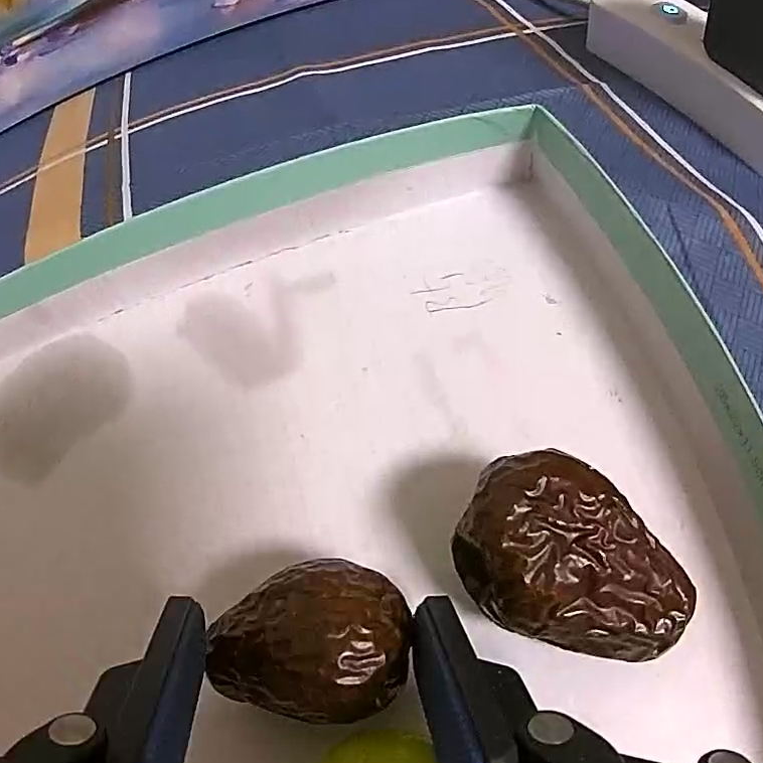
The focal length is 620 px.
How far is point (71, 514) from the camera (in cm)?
16.7
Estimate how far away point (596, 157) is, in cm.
18.5
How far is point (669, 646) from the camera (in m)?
0.108
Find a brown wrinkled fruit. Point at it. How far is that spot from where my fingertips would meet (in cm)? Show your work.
Where the fingertips would meet: at (307, 624), depth ~ 12.9 cm
Brown wrinkled fruit: at (311, 640), depth ~ 11.0 cm
Ahead = object depth - fingertip depth = 11.0 - 12.9 = -1.9 cm
Right of the fingertips ~ 0.1 cm
Down from the fingertips ~ -0.2 cm
Total distance = sqrt(ahead**2 + right**2 + down**2) = sqrt((-1.9)**2 + 0.1**2 + (-0.2)**2) = 1.9 cm
